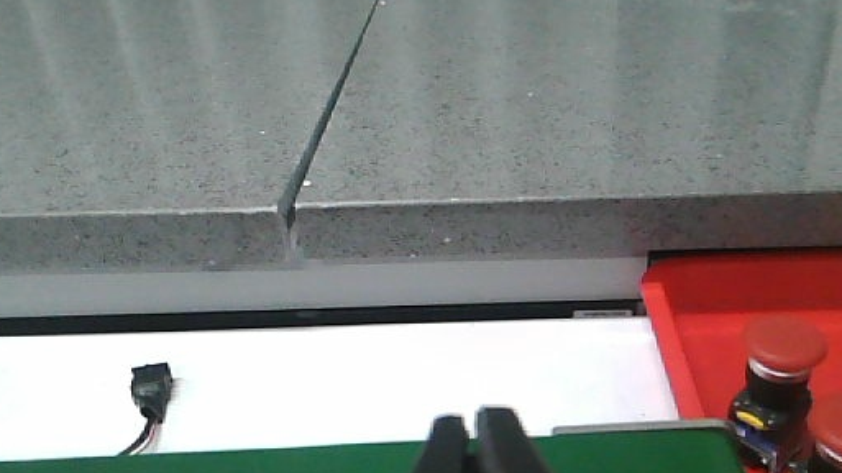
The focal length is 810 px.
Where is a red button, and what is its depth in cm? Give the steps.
Location: (782, 342)
Edge pixels: (747, 344), (826, 344)
Apparent size = 826 − 747 = 79 px
Physical size ≈ 3.5 cm
Depth = focal length × physical size / apparent size = 810 × 3.5 / 79 = 35.9 cm
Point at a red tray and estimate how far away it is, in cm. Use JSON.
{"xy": [701, 298], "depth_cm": 52.1}
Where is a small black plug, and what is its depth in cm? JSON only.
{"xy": [151, 380], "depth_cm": 47.9}
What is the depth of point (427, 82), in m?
0.64
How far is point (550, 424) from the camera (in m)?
0.45
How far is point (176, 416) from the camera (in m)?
0.47
